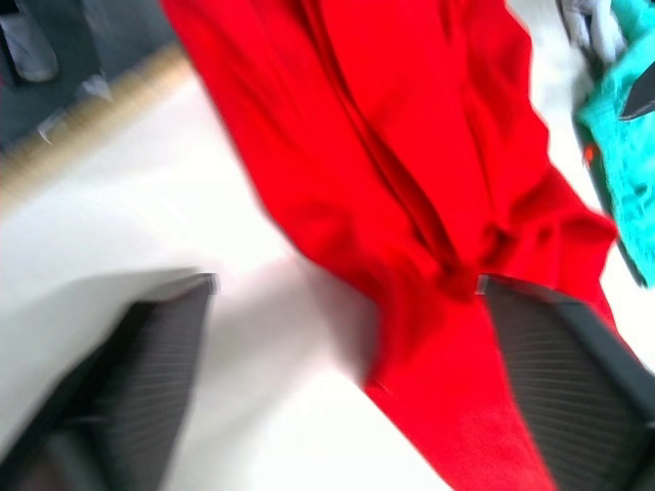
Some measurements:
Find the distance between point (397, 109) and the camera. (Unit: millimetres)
146
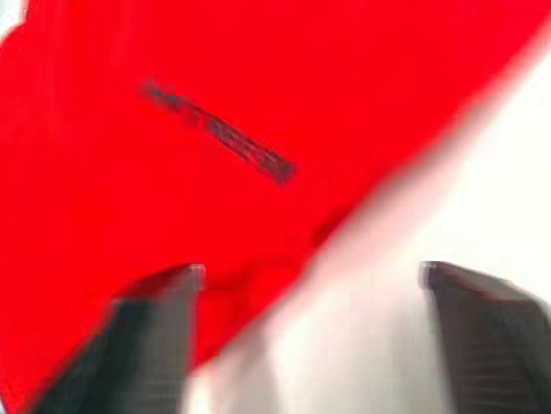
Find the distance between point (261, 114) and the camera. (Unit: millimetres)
145
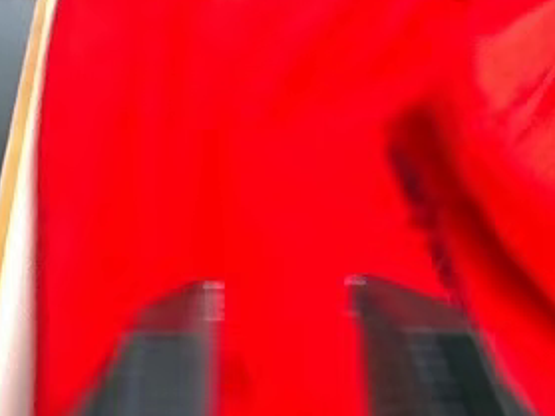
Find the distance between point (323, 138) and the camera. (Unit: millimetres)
193
